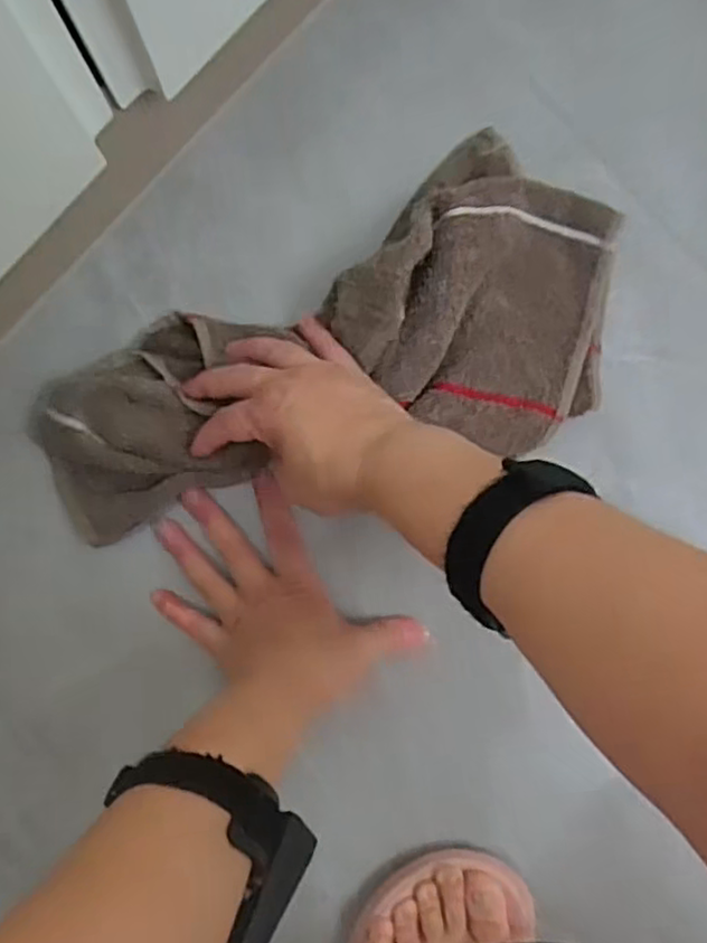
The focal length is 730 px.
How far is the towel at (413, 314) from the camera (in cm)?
44.0
